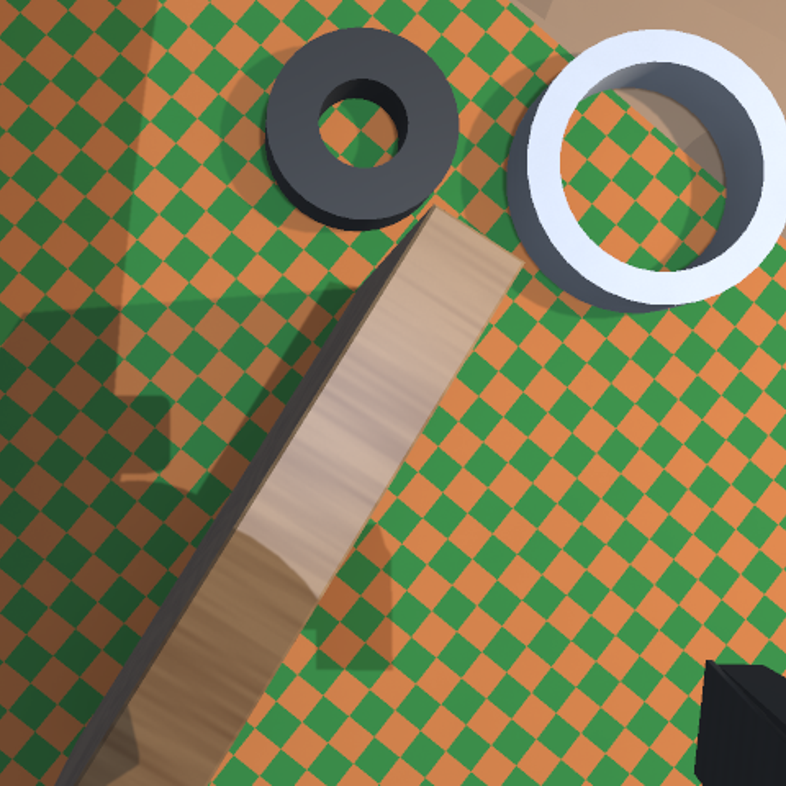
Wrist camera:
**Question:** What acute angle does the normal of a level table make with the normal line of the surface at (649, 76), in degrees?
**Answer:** 90

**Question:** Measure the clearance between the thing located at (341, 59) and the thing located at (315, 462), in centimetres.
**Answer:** 2.1

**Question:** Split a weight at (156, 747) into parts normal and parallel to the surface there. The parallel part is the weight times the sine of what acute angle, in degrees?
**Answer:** 0

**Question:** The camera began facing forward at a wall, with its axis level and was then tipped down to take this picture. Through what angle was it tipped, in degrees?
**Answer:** 80

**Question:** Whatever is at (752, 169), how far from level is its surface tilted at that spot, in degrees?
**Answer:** 90

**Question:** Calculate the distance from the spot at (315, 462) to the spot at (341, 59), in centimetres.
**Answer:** 17.4

